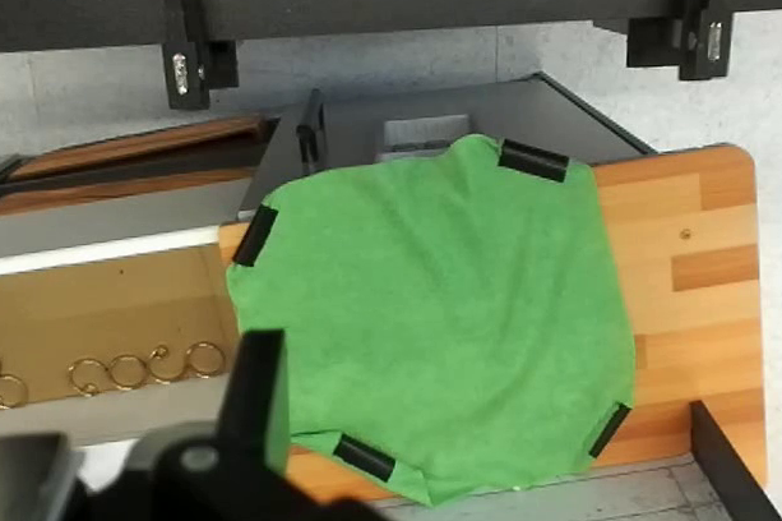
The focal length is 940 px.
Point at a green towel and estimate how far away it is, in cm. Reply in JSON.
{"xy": [429, 277], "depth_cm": 70.8}
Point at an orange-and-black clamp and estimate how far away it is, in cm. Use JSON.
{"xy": [197, 60], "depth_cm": 48.2}
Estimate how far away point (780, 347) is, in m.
1.418
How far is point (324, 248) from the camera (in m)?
0.703
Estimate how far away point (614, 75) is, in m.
1.290
